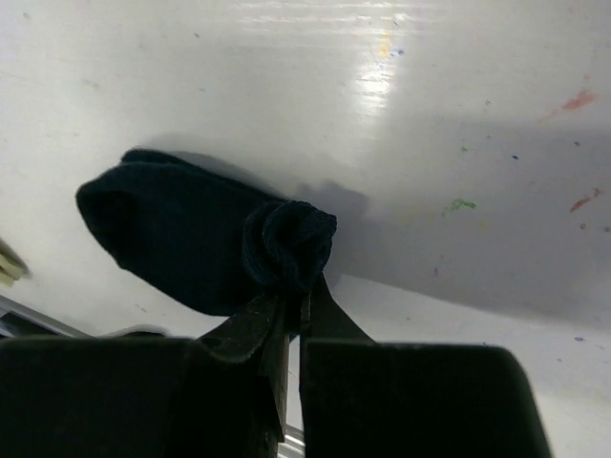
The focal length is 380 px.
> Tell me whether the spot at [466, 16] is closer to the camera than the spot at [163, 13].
Yep
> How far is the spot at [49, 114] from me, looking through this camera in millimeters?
171 mm
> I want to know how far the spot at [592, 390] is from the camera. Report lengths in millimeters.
136 mm
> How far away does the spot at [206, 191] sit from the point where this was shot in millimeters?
144 mm
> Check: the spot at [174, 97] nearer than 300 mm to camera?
Yep
